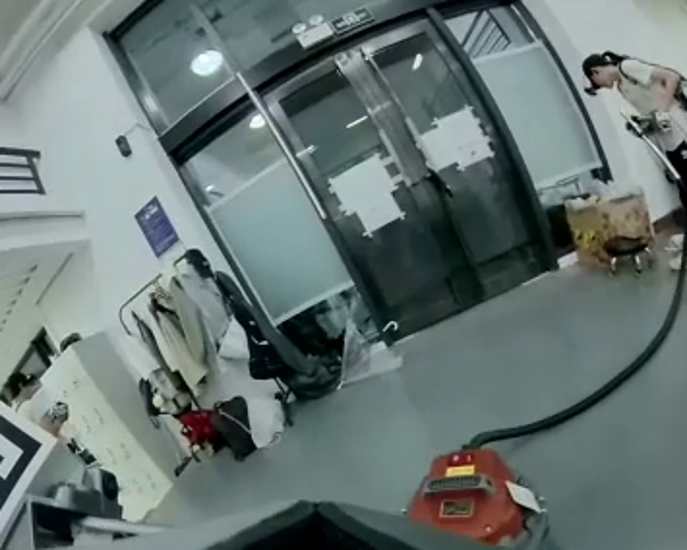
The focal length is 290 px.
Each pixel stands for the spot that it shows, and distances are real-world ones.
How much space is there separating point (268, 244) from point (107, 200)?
62.25 inches

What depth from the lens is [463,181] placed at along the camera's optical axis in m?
2.48

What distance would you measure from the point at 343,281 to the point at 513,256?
1543mm

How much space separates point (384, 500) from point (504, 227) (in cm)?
239.1

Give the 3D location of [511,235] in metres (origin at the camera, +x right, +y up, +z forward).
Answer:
(1.477, 0.404, 2.501)

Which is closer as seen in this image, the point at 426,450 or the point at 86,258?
the point at 426,450

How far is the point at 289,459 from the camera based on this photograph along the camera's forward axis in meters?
1.52

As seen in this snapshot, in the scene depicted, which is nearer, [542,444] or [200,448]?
[542,444]

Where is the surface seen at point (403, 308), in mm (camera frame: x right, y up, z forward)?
(536, -289, 2594)

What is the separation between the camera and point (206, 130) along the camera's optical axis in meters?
2.51

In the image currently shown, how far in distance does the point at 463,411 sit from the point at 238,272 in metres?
2.18

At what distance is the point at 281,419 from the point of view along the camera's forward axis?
1997mm

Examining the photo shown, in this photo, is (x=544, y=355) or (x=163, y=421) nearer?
(x=544, y=355)

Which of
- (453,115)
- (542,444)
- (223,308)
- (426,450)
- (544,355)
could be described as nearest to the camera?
(542,444)

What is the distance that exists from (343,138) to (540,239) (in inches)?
74.90

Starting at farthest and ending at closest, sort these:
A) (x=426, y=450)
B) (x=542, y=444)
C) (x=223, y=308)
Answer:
1. (x=223, y=308)
2. (x=426, y=450)
3. (x=542, y=444)

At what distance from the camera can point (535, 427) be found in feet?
3.08

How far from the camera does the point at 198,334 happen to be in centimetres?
187.9

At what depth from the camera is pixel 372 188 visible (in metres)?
2.52

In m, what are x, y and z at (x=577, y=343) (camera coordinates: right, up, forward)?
(1.282, -0.294, 1.353)

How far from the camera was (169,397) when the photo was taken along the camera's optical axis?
6.558 ft

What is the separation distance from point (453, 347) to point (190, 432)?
2.29m

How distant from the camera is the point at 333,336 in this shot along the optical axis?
9.663 ft
